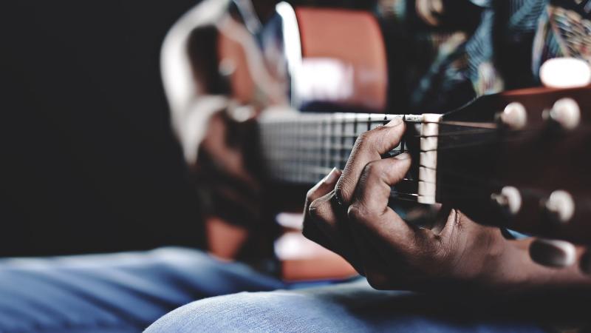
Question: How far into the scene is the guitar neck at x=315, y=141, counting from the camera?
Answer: The distance between the camera and the guitar neck at x=315, y=141 comes out to 68.8 centimetres.

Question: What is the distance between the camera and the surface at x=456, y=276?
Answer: The camera sees the surface at x=456, y=276 at a depth of 51.3 centimetres.

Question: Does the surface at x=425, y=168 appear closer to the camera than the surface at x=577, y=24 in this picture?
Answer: yes

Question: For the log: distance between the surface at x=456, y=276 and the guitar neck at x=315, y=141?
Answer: distance from the surface at x=456, y=276 to the guitar neck at x=315, y=141 is roughly 21.3 centimetres

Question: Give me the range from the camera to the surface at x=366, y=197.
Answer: Measured from the camera, the surface at x=366, y=197 is 49.1 centimetres away.

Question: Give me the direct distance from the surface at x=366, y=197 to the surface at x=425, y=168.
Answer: The vector from the surface at x=366, y=197 to the surface at x=425, y=168 has a length of 4.2 centimetres.

